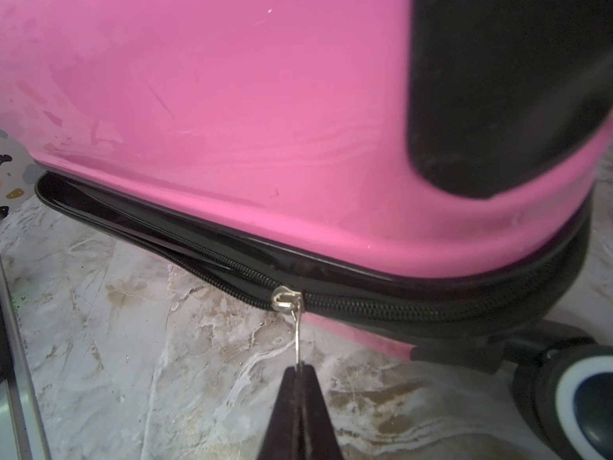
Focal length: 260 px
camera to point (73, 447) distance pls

It's about 210 mm away.

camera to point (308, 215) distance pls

It's about 87 mm away.

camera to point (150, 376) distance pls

It's about 226 mm away.

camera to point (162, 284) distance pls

It's about 277 mm away.

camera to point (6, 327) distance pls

It's about 301 mm away.

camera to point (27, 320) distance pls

It's about 300 mm away.

